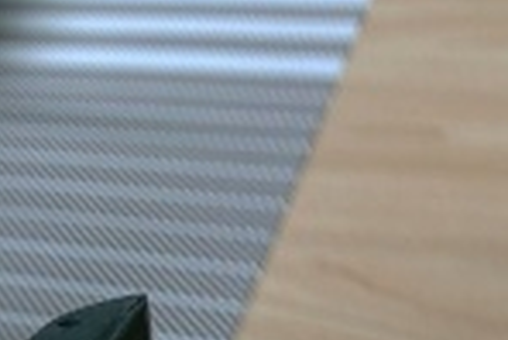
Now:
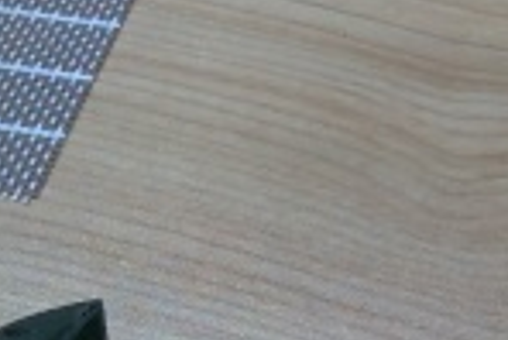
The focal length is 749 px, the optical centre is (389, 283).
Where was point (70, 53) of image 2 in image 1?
out of view
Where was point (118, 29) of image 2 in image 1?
out of view
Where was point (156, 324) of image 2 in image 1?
out of view
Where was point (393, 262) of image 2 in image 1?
out of view
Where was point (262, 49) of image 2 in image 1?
out of view
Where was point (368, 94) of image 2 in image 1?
out of view
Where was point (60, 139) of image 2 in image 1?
out of view
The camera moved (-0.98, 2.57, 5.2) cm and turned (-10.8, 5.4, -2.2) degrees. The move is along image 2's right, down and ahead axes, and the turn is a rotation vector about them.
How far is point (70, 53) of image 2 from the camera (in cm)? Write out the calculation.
In image 1: out of view, so can't triangulate
Estimated depth ≈ 13.3 cm
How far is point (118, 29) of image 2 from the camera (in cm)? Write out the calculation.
In image 1: out of view, so can't triangulate
Estimated depth ≈ 13.5 cm
